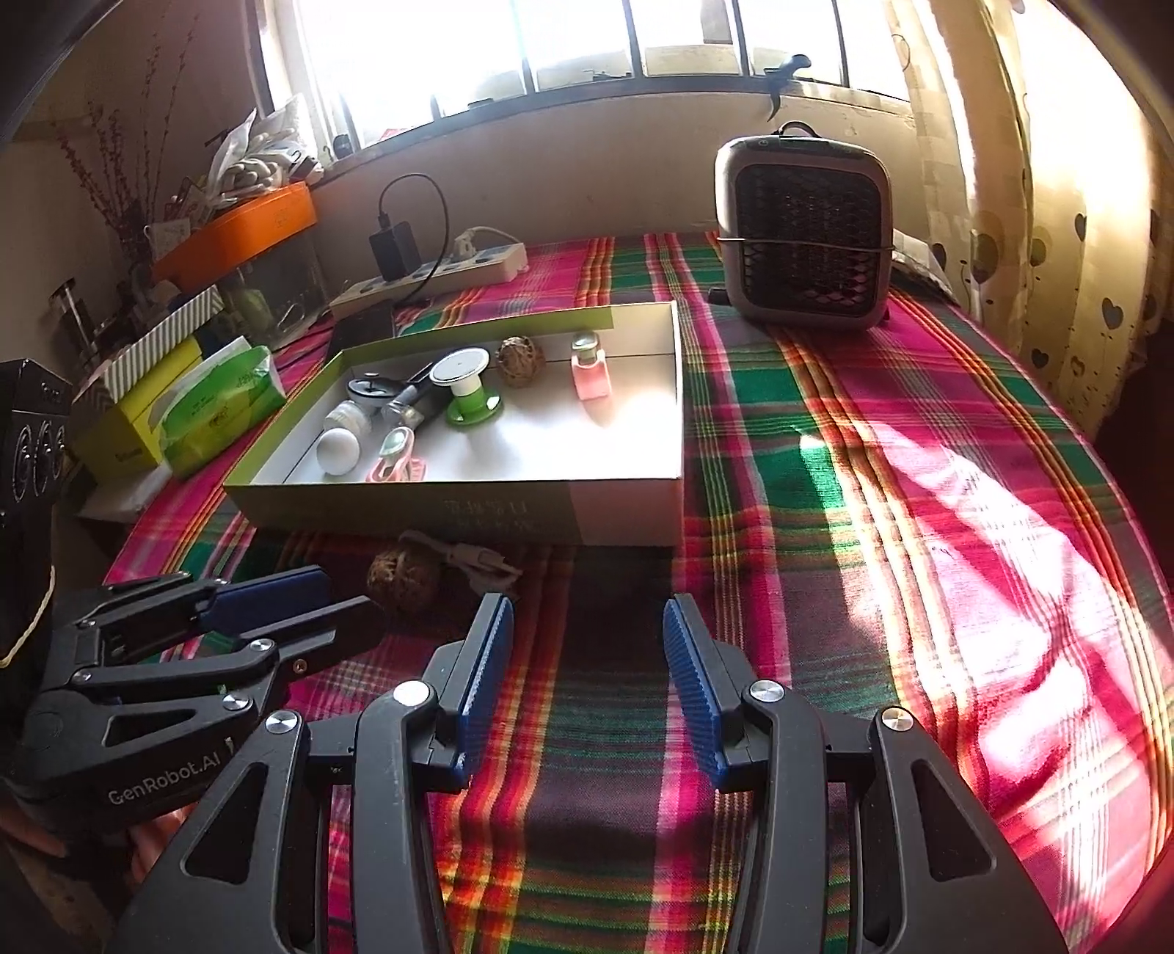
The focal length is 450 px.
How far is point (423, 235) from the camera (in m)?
0.55
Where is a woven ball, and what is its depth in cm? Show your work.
Position in the image: (519, 359)
Edges: (502, 381), (533, 341)
Apparent span = sqrt((533 - 502)^2 + (381 - 341)^2) = 51 px
True span: about 2.9 cm
Distance = focal length * true span / apparent span = 450 * 2.9 / 51 = 25.6 cm
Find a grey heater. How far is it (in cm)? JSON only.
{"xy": [805, 210], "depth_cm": 21.0}
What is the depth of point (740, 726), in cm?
7.1
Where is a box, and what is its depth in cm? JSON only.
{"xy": [617, 478], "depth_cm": 14.5}
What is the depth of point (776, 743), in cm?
6.3
